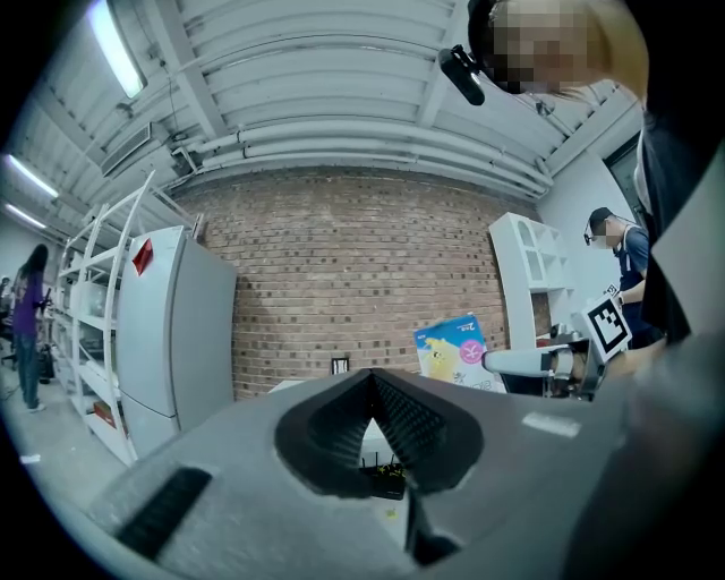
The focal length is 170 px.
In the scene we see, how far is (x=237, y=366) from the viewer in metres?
0.954

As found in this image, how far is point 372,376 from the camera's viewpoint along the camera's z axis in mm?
106

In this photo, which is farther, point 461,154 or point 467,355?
point 461,154

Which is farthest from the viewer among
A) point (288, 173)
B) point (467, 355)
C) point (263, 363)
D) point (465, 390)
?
point (288, 173)

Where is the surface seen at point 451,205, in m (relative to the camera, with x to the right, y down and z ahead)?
(0.806, -0.771, 1.415)

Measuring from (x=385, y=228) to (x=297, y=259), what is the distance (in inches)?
27.72

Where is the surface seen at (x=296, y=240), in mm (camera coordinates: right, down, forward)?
(-508, -347, 1187)

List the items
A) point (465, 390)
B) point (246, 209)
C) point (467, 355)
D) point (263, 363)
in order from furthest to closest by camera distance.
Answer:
point (246, 209), point (263, 363), point (467, 355), point (465, 390)

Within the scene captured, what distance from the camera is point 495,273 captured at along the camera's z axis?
1.317 metres

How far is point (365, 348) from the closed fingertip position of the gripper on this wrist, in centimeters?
103.1

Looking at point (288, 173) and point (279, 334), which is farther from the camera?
point (288, 173)

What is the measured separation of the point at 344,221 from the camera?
1259 mm

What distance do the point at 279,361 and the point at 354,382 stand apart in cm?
114.6

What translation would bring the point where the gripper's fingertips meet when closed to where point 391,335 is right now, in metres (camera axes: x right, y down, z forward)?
(0.167, 0.270, 1.005)

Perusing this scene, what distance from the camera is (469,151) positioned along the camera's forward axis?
3.741 ft

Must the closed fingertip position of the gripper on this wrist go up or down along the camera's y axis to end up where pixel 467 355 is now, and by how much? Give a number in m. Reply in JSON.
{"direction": "down", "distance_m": 0.033}

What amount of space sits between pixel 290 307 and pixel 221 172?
1642 millimetres

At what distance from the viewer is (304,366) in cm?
101.5

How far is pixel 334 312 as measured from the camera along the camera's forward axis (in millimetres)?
1111

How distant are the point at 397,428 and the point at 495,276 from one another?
169.0cm

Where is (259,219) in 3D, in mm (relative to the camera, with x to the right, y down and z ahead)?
(-845, -552, 1195)

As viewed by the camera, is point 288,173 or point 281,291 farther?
point 288,173

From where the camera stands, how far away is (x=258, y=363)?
982 millimetres

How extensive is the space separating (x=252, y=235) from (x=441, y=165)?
1.756 meters

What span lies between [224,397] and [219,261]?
0.828 metres

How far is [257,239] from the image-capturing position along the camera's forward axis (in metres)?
1.158

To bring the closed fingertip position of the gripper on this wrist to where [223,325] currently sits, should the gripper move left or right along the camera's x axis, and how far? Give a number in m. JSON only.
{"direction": "left", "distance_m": 0.875}
